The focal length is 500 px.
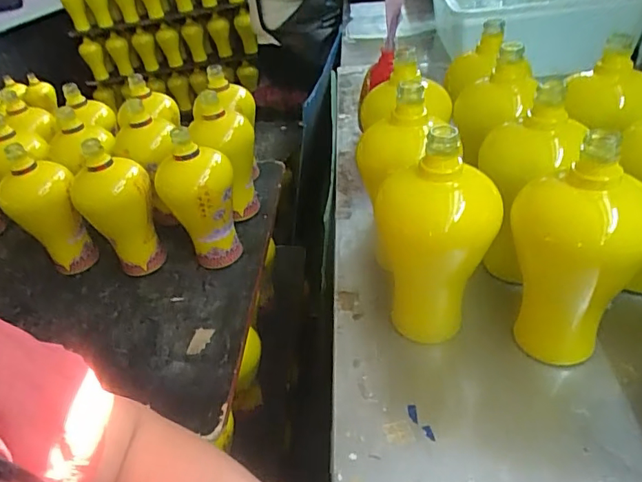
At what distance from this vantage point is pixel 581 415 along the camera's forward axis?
0.435m

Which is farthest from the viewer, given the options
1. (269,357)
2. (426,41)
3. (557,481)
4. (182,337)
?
(426,41)

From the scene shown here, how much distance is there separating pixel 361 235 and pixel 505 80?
24.7 cm

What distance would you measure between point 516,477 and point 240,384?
0.430 m

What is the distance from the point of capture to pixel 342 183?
2.635 ft

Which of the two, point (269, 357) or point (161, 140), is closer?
point (161, 140)

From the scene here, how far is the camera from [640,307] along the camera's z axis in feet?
1.772

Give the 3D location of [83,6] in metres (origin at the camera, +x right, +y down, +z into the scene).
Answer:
(-0.831, -0.818, 1.759)

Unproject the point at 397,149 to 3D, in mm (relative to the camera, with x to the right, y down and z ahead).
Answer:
(74, -88, 499)

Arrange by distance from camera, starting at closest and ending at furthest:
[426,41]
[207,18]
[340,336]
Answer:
[340,336] < [426,41] < [207,18]

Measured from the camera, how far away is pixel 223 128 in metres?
0.753

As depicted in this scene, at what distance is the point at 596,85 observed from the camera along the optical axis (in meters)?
0.561

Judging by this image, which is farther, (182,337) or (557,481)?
(182,337)

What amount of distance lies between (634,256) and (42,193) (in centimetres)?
69.7

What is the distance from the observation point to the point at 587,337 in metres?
0.455

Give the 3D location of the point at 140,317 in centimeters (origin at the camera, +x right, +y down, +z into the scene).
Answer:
(-24.8, 10.5, 68.1)

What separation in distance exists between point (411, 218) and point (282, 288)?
2.504 ft

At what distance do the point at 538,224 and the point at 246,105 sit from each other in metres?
0.545

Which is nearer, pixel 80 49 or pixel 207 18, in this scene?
pixel 207 18

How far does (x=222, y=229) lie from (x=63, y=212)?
23.0cm

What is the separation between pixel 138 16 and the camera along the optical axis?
173.1 centimetres

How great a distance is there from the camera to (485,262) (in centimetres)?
59.6

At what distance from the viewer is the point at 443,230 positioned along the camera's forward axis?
420mm
